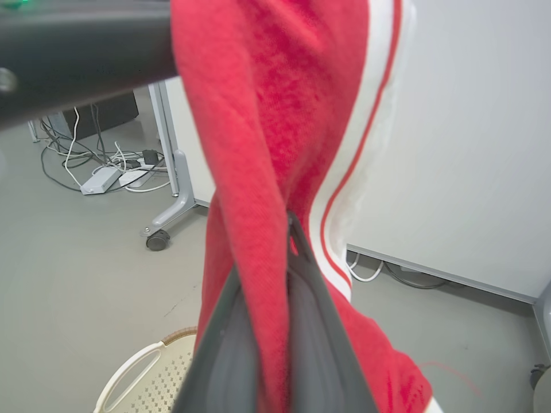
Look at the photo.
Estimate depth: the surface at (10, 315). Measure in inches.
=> approximately 25.5 in
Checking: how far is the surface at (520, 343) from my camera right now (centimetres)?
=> approximately 56.9 cm
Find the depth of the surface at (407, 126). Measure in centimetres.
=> approximately 51.7 cm
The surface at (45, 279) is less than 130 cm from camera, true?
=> yes
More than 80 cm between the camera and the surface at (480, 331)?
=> no
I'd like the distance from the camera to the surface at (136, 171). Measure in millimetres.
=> approximately 1236 mm
